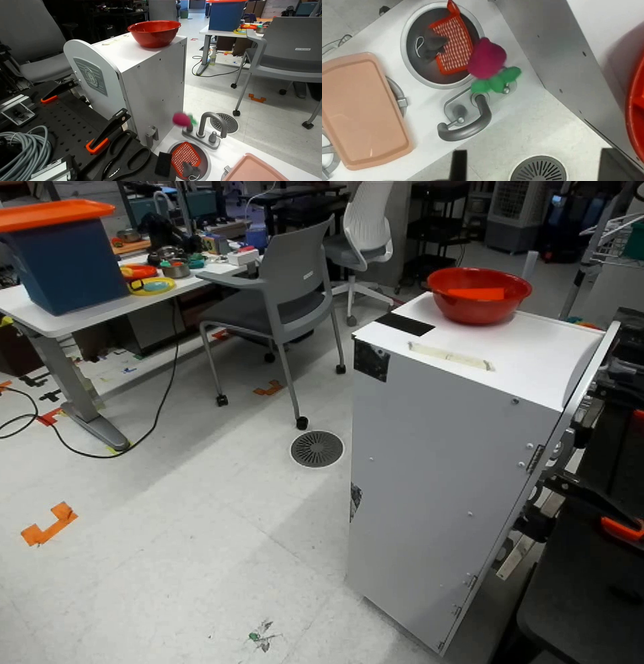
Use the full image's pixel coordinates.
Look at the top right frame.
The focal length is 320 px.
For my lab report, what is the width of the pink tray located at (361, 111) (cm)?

Probably around 15cm.

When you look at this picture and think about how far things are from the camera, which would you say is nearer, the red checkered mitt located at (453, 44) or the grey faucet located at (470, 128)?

Should be the grey faucet.

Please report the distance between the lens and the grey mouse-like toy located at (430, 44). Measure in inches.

I'd say 25in.

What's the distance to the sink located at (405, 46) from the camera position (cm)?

The camera is 62cm from the sink located at (405, 46).

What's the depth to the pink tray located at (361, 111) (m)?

Around 0.64m.

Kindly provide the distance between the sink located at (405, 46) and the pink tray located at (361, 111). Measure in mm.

It comes to 152mm.

